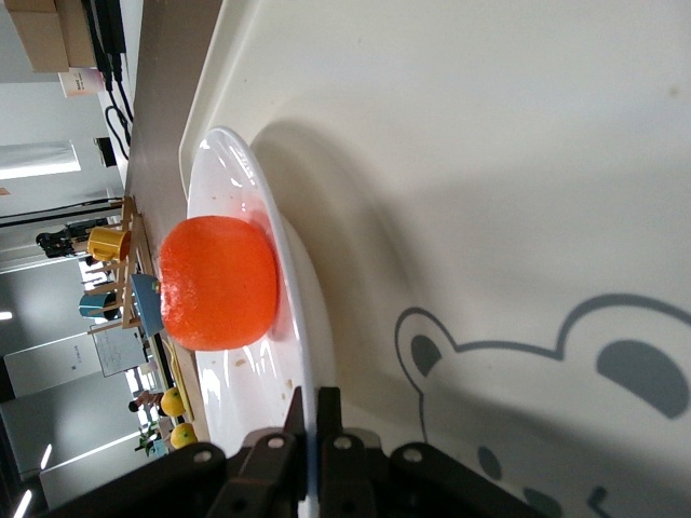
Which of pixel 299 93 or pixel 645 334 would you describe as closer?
pixel 645 334

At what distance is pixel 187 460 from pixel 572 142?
0.389 feet

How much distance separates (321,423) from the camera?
0.428 feet

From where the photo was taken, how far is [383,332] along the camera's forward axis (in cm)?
16.8

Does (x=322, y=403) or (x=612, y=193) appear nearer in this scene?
(x=612, y=193)

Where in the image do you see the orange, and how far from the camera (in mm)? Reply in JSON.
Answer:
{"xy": [218, 281], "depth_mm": 205}

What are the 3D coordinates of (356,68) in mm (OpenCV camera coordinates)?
(3, -66, 143)

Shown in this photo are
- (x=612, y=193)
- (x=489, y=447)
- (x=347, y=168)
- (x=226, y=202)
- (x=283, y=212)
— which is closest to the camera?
(x=612, y=193)

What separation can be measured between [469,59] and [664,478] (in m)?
0.104

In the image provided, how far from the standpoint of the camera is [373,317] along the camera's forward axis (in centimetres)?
17.3

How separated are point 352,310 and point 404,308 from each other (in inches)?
1.52

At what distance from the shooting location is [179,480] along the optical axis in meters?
0.100

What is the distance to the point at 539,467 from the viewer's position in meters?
0.115

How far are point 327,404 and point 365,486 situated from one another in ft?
0.165

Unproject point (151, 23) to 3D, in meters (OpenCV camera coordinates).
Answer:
(-0.188, -0.227, 0.395)

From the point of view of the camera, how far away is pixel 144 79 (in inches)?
19.80

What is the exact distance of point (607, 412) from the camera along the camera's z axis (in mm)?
94

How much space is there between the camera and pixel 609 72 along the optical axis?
0.254 ft
